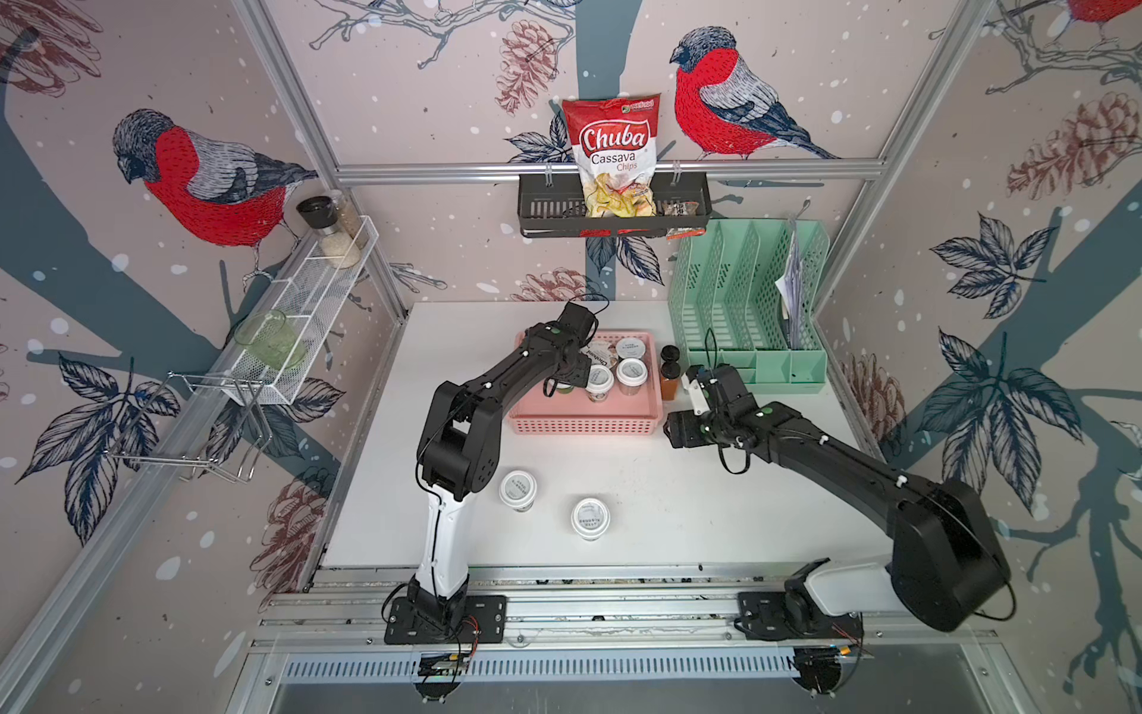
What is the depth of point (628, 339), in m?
1.077
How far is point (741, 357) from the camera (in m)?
1.023
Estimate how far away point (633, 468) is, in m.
0.935
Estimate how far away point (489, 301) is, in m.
1.262
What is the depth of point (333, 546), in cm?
83.8
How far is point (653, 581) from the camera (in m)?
0.812
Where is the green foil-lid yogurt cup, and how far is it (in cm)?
(628, 348), 106.3 cm
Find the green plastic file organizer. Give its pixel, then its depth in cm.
(739, 293), 114.1 cm
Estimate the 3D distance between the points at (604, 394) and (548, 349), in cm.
35.2
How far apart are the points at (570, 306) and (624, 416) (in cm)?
33.9
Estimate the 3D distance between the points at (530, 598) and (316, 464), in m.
0.526
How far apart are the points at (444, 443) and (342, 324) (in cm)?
62.0
